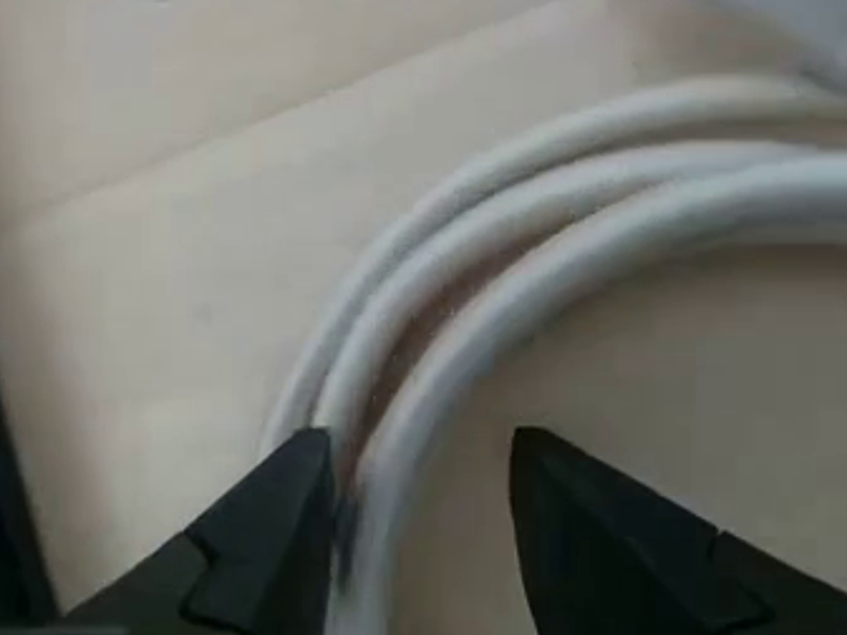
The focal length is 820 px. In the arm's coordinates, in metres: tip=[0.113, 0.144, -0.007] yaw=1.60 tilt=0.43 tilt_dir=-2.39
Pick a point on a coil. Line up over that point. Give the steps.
Coil: pixel (371, 530)
Where the gripper would land: (414, 455)
Gap right in the picture ≈ -0.005 m
Gap up in the picture ≈ -0.009 m
Picture right, in the arm's axes = (cos(yaw), sin(yaw)) = (cos(1.60), sin(1.60)) = (-0.029, 1.000)
Picture up, in the arm's axes = (-sin(yaw), cos(yaw)) = (-1.000, -0.029)
Move = gap right × picture right + gap up × picture up = -0.005 × (-0.029, 1.000) + (-0.009) × (-1.000, -0.029) = (0.009, -0.005) m
New position = tip + move = (0.113, 0.144) + (0.009, -0.005) = (0.122, 0.139) m
Distance to move = √(0.009² + (-0.005)²) = 0.010 m
Lined up before the move (within 0.02 m)? 0.010 < 0.02, so yes
